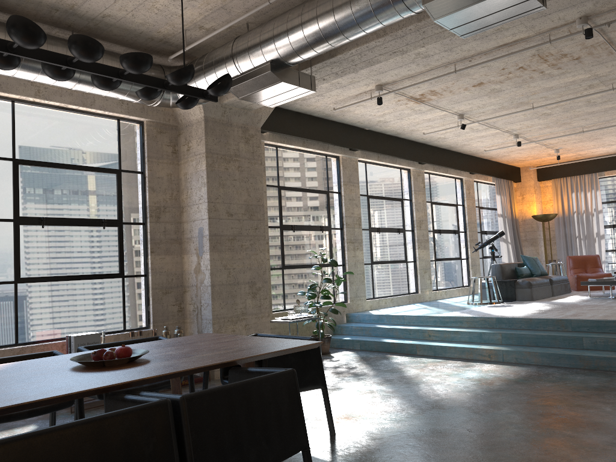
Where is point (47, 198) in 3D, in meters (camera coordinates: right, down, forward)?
(-2.77, -0.34, 5.67)

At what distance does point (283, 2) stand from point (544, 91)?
4.66 metres

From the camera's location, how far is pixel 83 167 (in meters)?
5.97

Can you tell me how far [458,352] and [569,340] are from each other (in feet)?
4.25

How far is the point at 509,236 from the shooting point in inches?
530

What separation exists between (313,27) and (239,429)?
11.3ft

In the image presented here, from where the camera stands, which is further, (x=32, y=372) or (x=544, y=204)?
(x=544, y=204)

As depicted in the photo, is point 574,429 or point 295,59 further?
point 295,59

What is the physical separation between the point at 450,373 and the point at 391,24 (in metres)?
3.71

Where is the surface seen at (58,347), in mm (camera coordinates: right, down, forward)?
(-2601, 1211, 5552)

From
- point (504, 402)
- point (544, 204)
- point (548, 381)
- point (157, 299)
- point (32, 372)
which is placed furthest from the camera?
point (544, 204)

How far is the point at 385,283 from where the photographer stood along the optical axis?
9979 millimetres

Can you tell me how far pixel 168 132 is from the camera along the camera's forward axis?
22.1 feet

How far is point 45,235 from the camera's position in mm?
5625

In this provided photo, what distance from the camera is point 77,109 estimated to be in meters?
5.96

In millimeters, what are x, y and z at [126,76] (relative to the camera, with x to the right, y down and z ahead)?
(-1149, -978, 3380)

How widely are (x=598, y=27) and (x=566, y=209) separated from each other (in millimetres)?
9300

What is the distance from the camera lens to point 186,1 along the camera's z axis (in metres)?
4.99

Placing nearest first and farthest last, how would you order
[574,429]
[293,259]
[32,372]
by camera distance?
[32,372]
[574,429]
[293,259]

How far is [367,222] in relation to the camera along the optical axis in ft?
31.9

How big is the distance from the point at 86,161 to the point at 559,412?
5.32m

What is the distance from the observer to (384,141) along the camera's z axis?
9.83m
